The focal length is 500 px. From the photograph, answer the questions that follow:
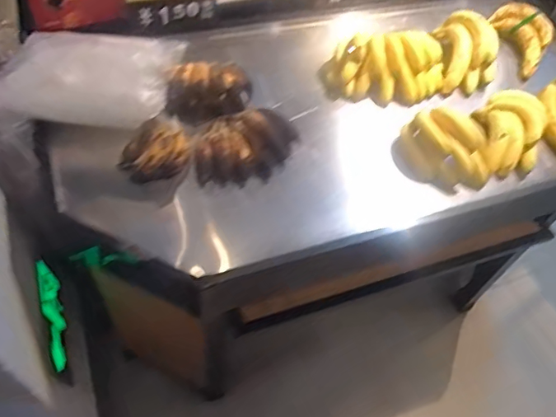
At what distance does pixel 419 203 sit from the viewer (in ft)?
3.33

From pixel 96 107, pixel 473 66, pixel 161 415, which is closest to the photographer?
pixel 96 107

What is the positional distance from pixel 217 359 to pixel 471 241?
0.68 metres

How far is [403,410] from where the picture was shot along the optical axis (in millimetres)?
1476

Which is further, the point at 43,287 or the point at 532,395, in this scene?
the point at 532,395

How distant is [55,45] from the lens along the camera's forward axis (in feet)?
3.11

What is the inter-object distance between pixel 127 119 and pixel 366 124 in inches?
20.36

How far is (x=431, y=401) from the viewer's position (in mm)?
1505

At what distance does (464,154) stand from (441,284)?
769 mm

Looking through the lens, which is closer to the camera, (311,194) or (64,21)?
(311,194)

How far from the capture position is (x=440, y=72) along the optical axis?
118.7 cm

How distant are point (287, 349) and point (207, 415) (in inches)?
11.80

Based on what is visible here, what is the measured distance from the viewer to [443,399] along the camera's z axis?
1515mm

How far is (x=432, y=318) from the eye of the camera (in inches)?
65.71

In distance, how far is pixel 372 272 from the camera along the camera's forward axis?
1.04 metres

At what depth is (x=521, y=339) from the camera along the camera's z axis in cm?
165.3

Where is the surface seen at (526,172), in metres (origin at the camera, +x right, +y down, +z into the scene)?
(0.533, -0.077, 1.057)

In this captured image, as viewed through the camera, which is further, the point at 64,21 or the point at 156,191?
the point at 64,21

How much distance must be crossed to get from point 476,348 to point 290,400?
65.0 centimetres

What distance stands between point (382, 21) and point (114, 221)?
35.04 inches

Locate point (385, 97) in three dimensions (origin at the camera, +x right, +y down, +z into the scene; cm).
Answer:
(24.8, -25.5, 114.3)

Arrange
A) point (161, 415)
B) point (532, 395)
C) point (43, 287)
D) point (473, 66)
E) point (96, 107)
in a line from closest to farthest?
point (96, 107) → point (43, 287) → point (473, 66) → point (161, 415) → point (532, 395)

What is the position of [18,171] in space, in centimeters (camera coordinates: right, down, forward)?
(-54.9, -7.9, 106.9)
